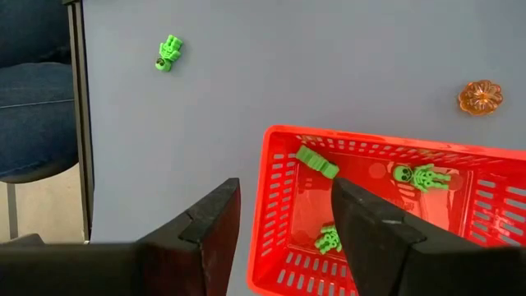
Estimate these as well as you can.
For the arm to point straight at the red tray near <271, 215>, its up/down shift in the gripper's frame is 6 centimetres down.
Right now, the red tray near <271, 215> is 9 centimetres from the gripper tips.
